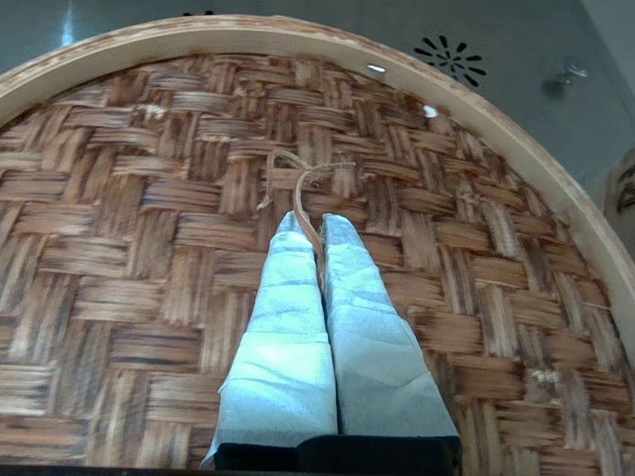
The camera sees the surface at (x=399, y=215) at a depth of 17 centimeters.
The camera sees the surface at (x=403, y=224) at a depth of 17 centimeters.
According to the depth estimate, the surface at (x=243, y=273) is 15 centimeters from the camera.
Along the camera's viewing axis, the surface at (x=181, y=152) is 16 centimeters out.
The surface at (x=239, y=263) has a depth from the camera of 15 centimeters.
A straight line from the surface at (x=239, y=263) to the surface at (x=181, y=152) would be 5 centimeters long.
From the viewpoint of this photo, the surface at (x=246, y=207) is 16 centimeters away.
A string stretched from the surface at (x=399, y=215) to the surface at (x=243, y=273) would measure 6 centimeters.
